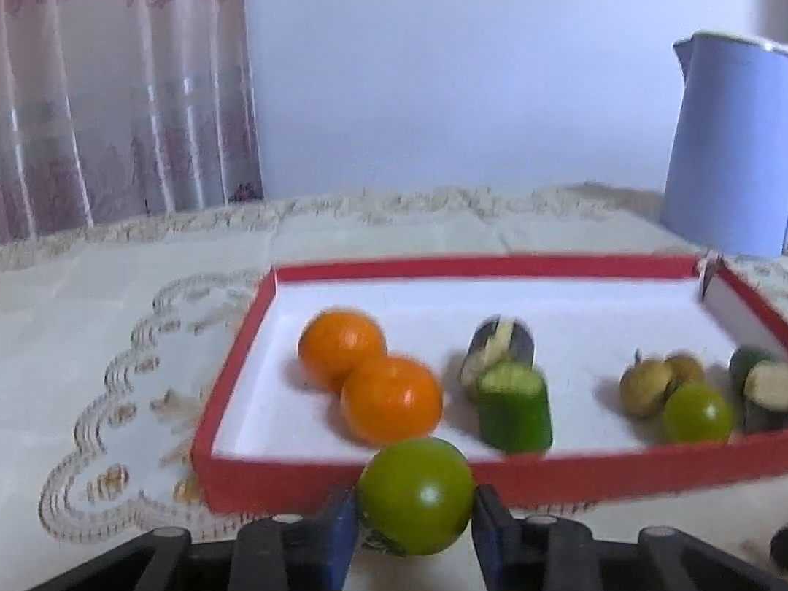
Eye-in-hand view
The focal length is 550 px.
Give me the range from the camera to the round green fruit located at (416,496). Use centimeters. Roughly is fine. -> ~14 cm
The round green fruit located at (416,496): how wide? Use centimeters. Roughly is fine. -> ~3 cm
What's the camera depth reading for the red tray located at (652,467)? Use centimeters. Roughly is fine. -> ~20 cm
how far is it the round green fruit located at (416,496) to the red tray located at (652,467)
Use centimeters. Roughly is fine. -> ~11 cm
